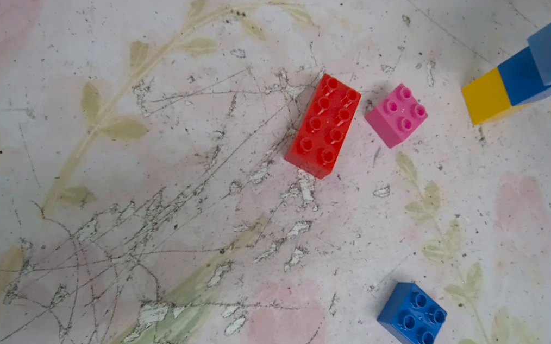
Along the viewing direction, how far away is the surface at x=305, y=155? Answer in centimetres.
25.0

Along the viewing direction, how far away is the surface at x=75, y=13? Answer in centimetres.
25.2

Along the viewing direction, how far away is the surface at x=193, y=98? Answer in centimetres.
25.8

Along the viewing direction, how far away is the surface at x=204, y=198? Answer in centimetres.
24.5

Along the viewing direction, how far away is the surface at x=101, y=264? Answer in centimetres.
22.1

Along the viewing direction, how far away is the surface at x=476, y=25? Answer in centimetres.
33.9

